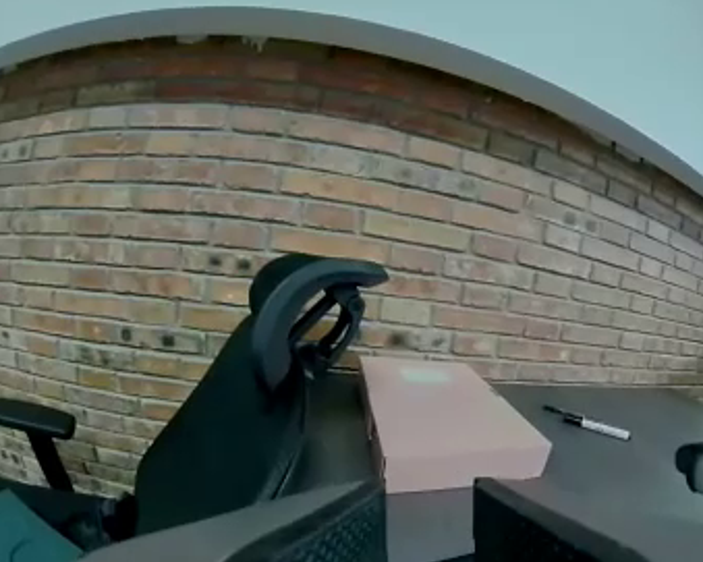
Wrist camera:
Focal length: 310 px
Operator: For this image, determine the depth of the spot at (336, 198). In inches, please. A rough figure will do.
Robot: Approximately 25 in.
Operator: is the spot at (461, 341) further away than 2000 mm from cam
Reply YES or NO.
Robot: NO
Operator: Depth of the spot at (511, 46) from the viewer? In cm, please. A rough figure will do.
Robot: Around 47 cm.
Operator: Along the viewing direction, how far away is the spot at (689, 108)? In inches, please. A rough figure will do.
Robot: About 19 in from the camera.
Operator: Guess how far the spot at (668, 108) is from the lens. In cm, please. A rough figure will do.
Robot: It's 48 cm away.
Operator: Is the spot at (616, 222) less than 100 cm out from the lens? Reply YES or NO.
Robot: YES
